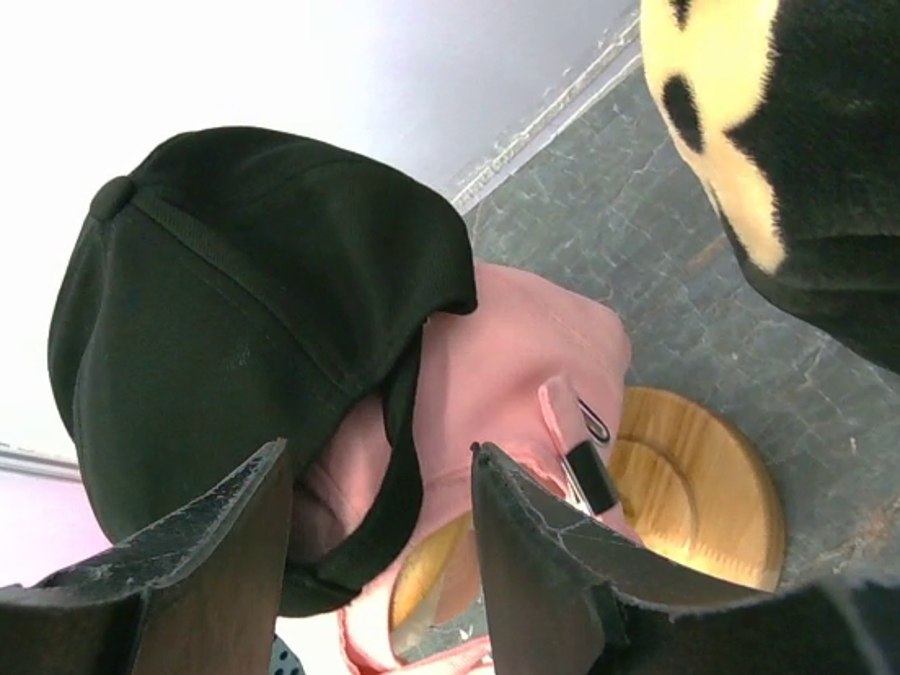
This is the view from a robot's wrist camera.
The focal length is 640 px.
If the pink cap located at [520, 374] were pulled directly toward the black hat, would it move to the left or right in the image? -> left
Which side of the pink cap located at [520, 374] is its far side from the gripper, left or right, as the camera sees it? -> right
